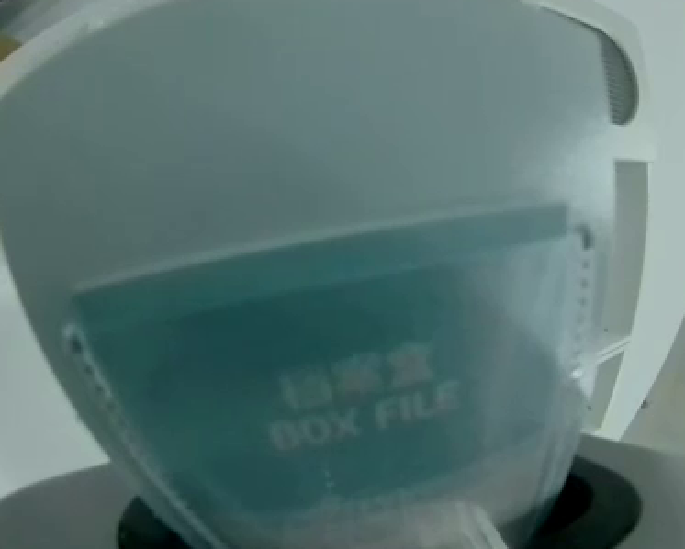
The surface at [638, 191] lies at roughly 375 mm from the camera.
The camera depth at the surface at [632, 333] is 430 mm.
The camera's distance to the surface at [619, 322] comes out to 459 mm.
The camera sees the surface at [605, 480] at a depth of 49 mm.
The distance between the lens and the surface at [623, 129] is 306 mm.
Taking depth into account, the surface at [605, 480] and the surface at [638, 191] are 670 mm apart.
